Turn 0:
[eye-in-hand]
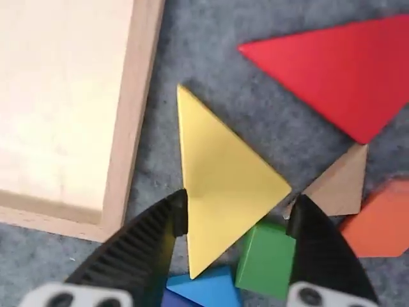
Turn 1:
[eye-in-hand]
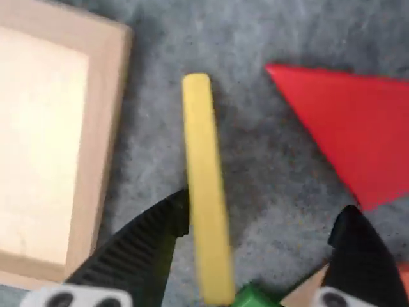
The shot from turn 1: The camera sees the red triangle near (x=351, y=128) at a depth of 10.1 cm.
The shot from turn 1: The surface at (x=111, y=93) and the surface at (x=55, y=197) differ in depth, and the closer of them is the surface at (x=111, y=93).
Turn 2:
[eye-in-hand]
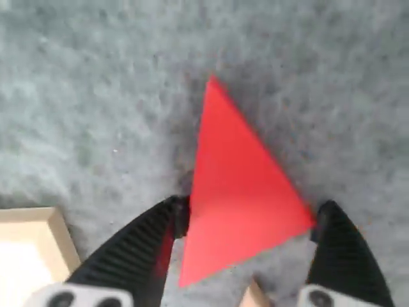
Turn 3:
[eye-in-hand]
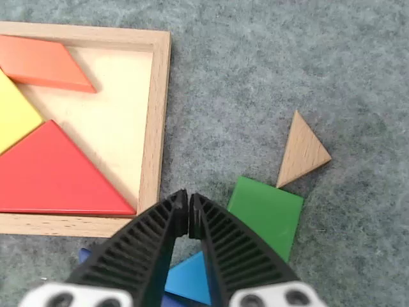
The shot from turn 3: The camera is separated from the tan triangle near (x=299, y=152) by 16.0 cm.
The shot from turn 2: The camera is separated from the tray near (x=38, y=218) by 11.3 cm.
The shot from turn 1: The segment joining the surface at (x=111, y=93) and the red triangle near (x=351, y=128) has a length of 8.3 cm.
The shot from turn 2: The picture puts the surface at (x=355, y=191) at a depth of 10.6 cm.
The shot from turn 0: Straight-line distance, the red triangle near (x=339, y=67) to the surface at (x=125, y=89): 8.6 cm.
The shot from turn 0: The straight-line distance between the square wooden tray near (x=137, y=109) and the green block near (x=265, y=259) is 9.5 cm.
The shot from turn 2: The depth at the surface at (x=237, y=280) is 13.4 cm.
